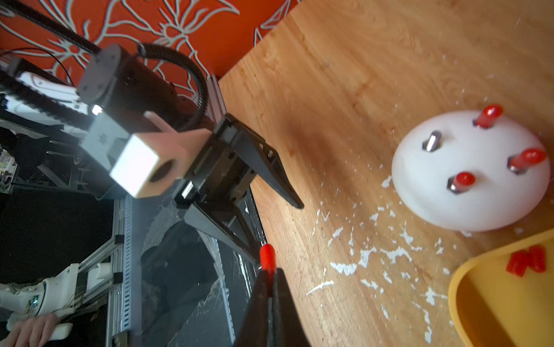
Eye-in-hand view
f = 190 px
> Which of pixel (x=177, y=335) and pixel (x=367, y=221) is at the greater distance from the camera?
Pixel (x=177, y=335)
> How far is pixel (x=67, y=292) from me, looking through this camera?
25.5 inches
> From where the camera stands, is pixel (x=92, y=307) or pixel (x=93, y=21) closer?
Pixel (x=93, y=21)
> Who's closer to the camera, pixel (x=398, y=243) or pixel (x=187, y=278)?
Pixel (x=398, y=243)
